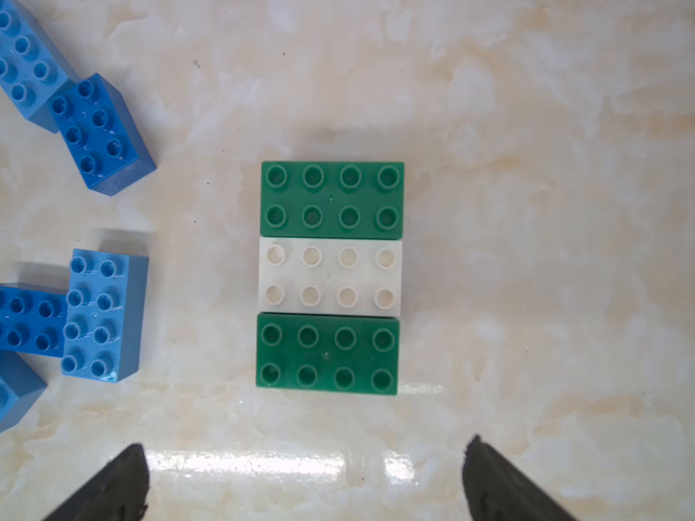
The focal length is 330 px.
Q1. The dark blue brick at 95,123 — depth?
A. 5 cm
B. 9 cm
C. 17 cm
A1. C.

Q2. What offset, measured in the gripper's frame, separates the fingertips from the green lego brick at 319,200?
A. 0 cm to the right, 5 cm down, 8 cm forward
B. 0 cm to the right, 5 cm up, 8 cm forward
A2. B.

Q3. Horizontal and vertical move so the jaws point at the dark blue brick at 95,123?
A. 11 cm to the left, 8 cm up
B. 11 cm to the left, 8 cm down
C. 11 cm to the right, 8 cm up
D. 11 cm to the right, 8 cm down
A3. A.

